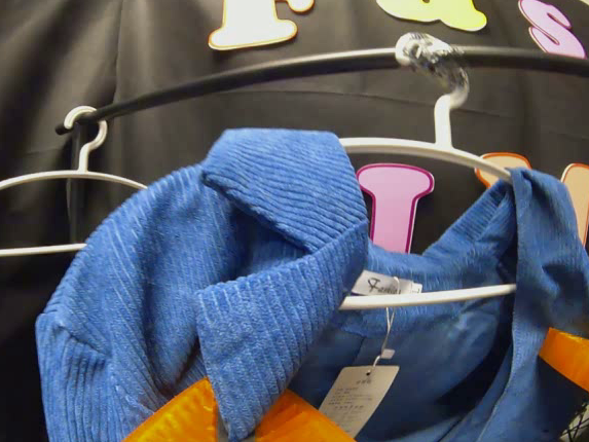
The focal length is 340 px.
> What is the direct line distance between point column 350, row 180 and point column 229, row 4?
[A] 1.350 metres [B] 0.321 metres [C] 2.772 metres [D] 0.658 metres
D
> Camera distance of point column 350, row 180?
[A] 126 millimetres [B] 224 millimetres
A
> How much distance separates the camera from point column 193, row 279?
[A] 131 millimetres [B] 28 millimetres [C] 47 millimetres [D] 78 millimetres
A
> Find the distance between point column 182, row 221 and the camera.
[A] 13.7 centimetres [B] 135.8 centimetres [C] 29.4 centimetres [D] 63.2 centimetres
A
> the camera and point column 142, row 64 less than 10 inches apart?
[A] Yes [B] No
B
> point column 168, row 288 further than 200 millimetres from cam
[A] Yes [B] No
B
